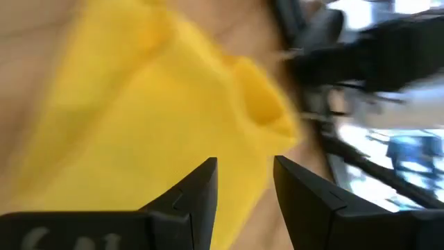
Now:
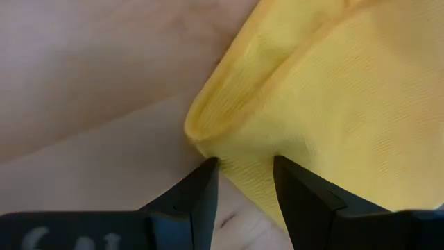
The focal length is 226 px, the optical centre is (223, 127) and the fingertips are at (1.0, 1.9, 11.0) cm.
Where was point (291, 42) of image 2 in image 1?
[87, 101]
